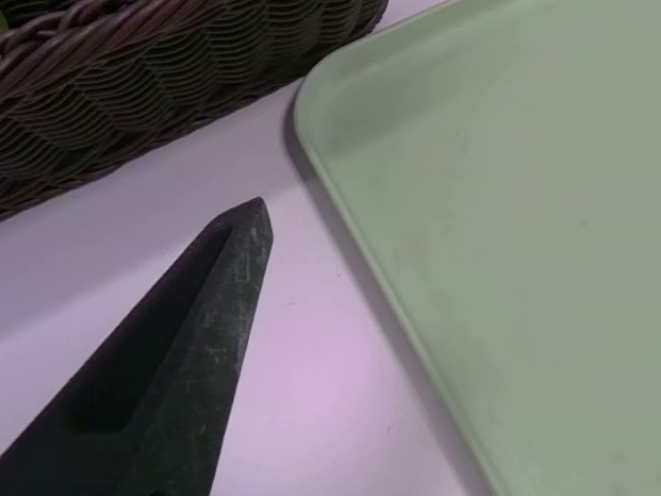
> please estimate depth for point (275, 444)
Answer in centimeters.
25.2
> please estimate depth for point (416, 231)
Answer in centimeters.
27.1
> please estimate depth for point (374, 483)
Answer in centimeters.
23.9
> please estimate depth for point (105, 62)
Answer in centimeters.
22.8
> please estimate depth for point (172, 486)
Answer in centimeters.
8.6
> please estimate depth for point (309, 293)
Answer in centimeters.
27.4
